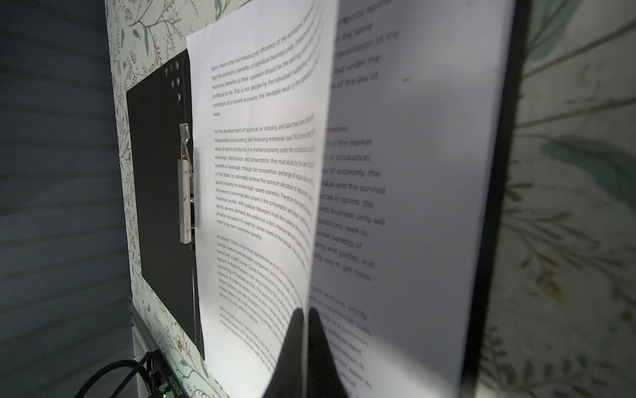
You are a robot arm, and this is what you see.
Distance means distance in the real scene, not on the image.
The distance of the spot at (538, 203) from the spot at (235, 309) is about 207 mm.
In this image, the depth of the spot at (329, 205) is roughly 118 mm.
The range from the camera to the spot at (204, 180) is 204 mm.
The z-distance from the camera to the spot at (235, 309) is 196 mm.
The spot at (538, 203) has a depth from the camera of 69 mm.
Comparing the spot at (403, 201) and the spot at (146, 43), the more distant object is the spot at (146, 43).
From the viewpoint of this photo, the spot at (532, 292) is 72 mm away.
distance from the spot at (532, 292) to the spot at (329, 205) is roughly 80 mm
